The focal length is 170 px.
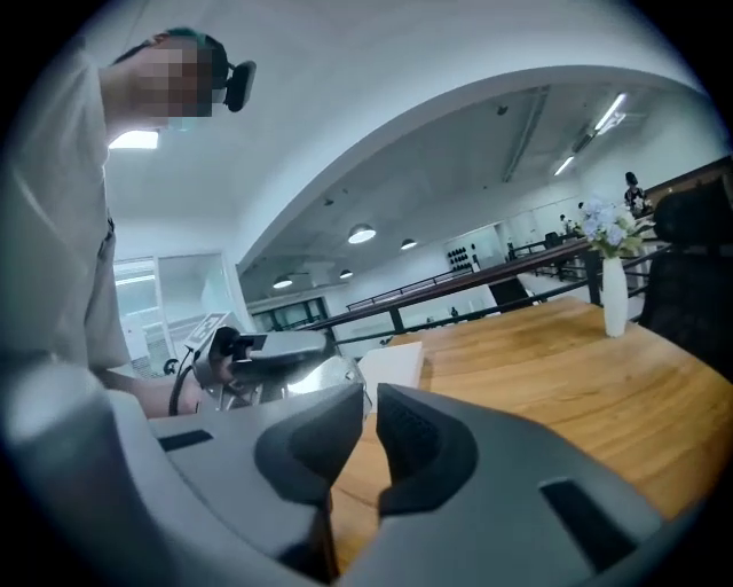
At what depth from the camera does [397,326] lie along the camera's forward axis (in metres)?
1.220

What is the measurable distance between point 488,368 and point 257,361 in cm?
55.2

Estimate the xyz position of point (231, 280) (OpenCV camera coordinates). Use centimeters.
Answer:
(-197.4, -26.8, 209.1)

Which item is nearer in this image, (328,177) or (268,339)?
(268,339)

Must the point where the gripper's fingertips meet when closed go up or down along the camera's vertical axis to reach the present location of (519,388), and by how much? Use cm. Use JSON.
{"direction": "down", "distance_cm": 15.3}

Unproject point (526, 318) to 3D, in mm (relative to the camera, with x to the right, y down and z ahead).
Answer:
(678, 83, 599)

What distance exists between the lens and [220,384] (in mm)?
129

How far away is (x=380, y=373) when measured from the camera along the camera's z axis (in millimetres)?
532

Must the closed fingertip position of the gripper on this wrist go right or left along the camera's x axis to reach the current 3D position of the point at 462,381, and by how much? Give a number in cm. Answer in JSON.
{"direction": "right", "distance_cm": 26.6}

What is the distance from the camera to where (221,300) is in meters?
2.057

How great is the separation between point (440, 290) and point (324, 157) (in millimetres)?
1410

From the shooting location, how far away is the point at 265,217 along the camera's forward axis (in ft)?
5.693

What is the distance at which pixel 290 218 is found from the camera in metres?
1.732

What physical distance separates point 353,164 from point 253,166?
63.73 inches

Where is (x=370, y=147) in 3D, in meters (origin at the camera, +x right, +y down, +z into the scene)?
(0.005, -1.183, 1.097)

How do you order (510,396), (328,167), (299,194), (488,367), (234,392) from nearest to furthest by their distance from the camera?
(234,392) < (510,396) < (488,367) < (328,167) < (299,194)

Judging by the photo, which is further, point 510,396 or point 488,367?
point 488,367

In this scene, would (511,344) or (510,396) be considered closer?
(510,396)

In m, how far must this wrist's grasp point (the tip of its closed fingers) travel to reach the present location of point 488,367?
0.503

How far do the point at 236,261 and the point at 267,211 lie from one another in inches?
41.60

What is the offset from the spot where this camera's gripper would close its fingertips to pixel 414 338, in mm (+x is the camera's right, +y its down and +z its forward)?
(249, 165, 814)

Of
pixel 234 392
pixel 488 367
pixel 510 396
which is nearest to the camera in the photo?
pixel 234 392

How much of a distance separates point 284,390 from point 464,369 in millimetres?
509

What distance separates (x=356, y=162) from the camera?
122.6 cm

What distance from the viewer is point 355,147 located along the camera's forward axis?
1069 mm

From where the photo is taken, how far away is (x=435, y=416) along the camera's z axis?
2.46 inches

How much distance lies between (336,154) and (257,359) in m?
1.580
